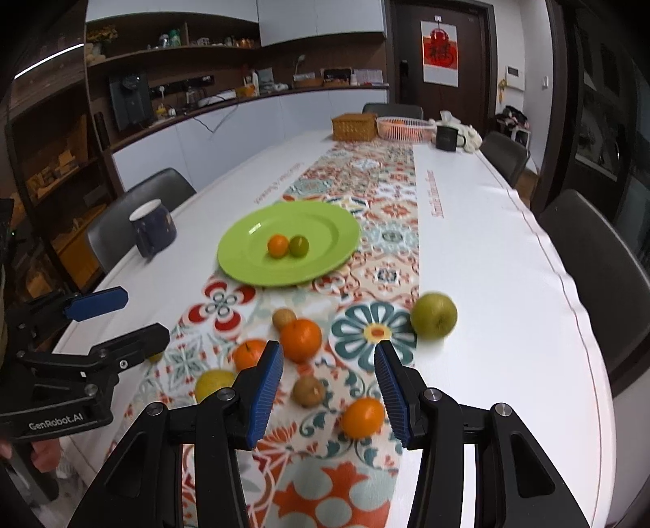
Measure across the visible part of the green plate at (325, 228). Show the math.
Physical span: about 21.8 cm
Edges: (216, 253), (361, 233)
Span in the image = sqrt((361 - 216)^2 + (253 - 233)^2) = 146 px
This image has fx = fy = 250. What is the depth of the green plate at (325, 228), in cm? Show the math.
Depth = focal length * physical span / span in the image = 250 * 21.8 / 146 = 37.3 cm
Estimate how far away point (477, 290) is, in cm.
28.7
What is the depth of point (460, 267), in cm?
32.0
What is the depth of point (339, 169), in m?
0.624
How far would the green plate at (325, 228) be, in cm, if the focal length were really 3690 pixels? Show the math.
Depth = focal length * physical span / span in the image = 3690 * 21.8 / 146 = 551.0 cm
